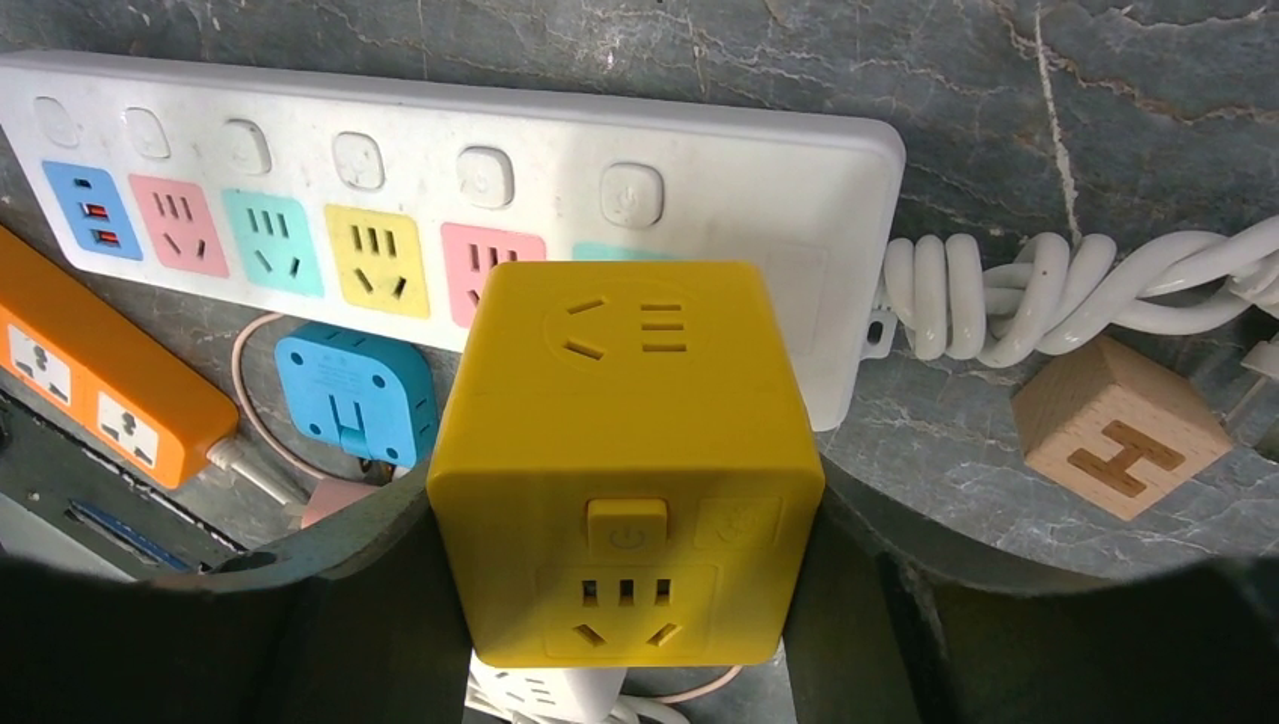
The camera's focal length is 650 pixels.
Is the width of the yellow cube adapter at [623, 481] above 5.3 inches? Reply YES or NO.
NO
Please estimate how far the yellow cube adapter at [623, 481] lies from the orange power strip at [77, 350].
12.6 inches
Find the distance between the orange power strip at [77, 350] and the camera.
11.5 inches
